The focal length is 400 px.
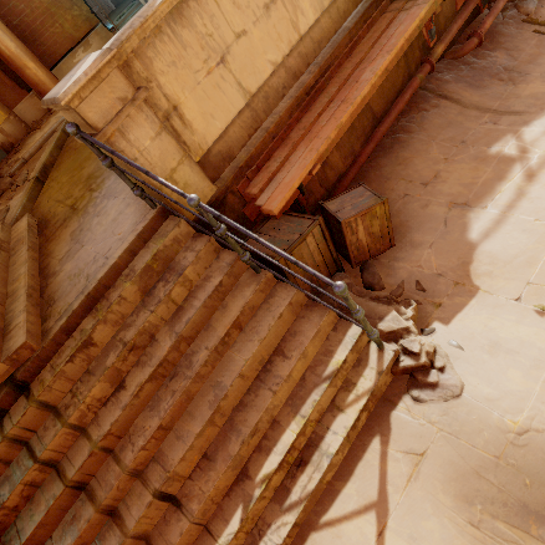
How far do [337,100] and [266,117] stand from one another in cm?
84

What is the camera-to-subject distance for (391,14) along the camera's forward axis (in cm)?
527

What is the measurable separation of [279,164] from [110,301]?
227 centimetres

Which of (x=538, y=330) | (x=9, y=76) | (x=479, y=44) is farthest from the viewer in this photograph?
(x=9, y=76)

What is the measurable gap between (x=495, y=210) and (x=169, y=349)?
3808 millimetres

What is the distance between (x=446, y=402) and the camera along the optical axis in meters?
3.13

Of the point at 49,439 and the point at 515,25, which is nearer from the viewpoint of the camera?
the point at 49,439

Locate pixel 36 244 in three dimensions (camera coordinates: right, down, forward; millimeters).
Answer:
(-2982, -321, 5413)

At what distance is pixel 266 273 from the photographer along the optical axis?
12.5 feet

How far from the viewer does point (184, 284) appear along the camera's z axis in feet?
12.9

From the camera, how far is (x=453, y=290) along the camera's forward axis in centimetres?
389

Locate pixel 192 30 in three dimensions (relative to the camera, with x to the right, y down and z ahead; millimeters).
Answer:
(-728, -2238, 4060)

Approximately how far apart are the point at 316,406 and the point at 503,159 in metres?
3.93

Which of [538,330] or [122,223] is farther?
[122,223]

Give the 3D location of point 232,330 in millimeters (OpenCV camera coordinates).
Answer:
(-362, 546, 3670)

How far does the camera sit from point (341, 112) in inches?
177

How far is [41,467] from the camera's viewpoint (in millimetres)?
3408

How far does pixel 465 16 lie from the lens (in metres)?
6.50

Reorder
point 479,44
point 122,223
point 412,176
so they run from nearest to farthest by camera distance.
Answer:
point 122,223 → point 412,176 → point 479,44

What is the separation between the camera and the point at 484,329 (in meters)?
3.48

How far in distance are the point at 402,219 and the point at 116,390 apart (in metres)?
3.70

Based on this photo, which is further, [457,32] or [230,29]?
[457,32]

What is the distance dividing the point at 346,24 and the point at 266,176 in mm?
2324
